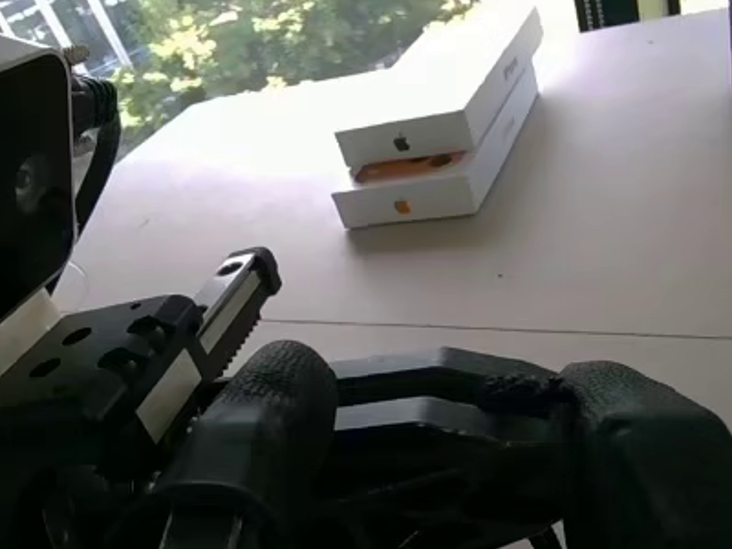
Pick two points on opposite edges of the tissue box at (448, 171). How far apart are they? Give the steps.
Physical size: about 12.5 cm
Edge pixels: (354, 228), (521, 128)
Size in pixels = sqrt((521 - 354)^2 + (228 - 128)^2) = 195 px
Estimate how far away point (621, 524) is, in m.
0.066
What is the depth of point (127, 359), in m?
0.117
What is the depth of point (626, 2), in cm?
65.7
